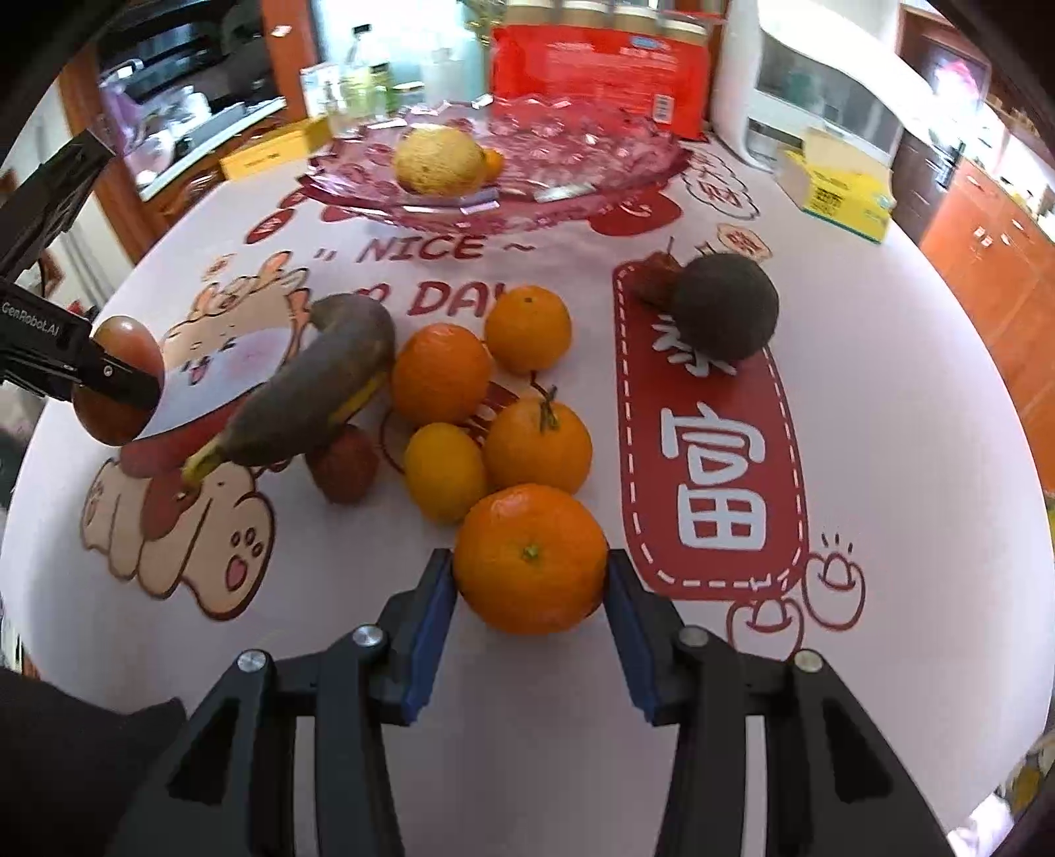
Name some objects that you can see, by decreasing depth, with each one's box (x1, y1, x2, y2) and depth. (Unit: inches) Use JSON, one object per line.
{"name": "pink glass fruit plate", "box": [299, 96, 690, 235], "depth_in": 11.4}
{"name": "small yellow citrus fruit", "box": [483, 148, 504, 184], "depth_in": 10.6}
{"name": "yellow round melon", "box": [392, 127, 488, 196], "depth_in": 8.3}
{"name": "dark avocado", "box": [671, 253, 779, 363], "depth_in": 6.2}
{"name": "small yellow citrus fruit", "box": [404, 423, 488, 524], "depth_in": 5.5}
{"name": "overripe banana", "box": [182, 294, 395, 490], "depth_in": 4.6}

